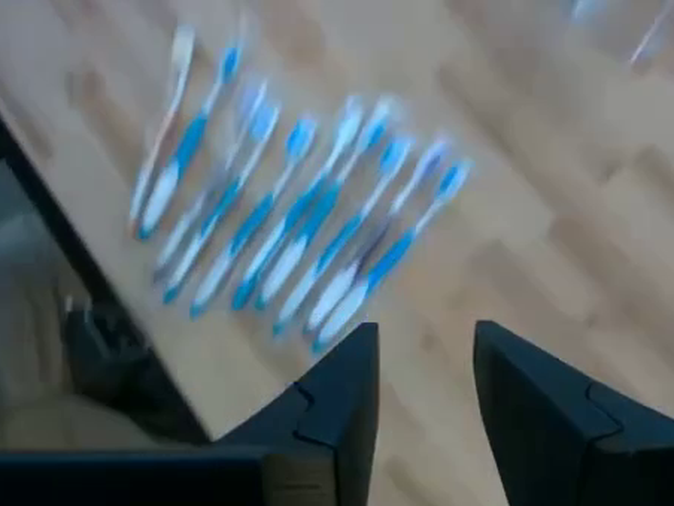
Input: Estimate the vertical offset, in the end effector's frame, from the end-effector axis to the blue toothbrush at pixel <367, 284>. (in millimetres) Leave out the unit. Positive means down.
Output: 90
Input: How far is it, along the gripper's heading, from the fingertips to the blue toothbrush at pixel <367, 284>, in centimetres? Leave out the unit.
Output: 24.6
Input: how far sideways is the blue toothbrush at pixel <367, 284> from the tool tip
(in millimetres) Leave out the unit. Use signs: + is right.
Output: -28
